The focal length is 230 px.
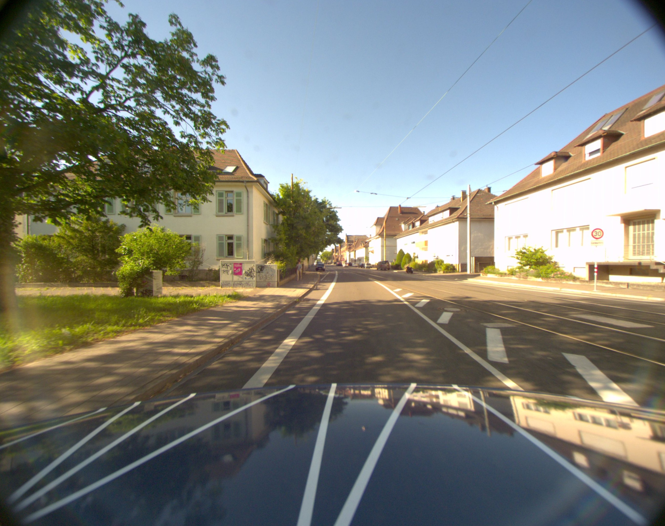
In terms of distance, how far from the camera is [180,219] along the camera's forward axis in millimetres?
17925

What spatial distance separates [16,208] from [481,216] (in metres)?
36.2

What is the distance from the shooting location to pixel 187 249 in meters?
10.1

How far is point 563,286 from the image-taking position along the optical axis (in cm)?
1401

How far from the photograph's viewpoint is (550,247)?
18.2 m

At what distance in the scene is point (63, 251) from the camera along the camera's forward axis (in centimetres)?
1440

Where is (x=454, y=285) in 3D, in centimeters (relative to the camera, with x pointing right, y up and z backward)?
(751, -137, -1441)

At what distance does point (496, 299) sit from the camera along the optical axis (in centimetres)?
922

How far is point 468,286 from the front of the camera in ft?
45.6

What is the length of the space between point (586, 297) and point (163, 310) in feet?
54.2

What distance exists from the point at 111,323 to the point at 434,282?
16147mm

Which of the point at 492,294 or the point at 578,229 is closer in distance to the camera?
the point at 492,294

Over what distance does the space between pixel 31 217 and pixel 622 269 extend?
85.1ft

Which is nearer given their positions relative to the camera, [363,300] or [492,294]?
[363,300]

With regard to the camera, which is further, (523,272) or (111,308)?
(523,272)

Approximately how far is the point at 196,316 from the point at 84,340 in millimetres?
2484

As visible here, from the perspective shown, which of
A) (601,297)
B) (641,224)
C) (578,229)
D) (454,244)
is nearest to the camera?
(601,297)

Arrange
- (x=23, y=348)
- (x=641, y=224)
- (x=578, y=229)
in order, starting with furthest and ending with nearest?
(x=578, y=229) → (x=641, y=224) → (x=23, y=348)

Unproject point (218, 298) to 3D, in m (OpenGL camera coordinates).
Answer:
(-4.73, -1.47, -9.73)

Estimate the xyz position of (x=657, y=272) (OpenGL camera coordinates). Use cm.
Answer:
(1733, -54, -1239)

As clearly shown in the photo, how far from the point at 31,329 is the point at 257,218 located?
1454 cm

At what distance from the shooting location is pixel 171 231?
18.0 m

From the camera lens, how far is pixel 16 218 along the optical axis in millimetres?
5778
